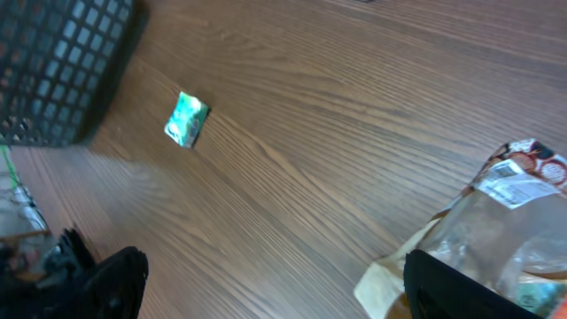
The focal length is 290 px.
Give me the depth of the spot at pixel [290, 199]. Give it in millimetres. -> Approximately 370 millimetres
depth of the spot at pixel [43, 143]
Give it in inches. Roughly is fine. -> Approximately 21 inches
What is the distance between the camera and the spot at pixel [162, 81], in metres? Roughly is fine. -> Approximately 0.53 metres
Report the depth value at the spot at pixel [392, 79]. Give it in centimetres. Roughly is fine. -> Approximately 33 centimetres
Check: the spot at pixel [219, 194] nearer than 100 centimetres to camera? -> Yes
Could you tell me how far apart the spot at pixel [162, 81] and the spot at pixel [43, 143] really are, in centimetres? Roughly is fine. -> Approximately 25 centimetres
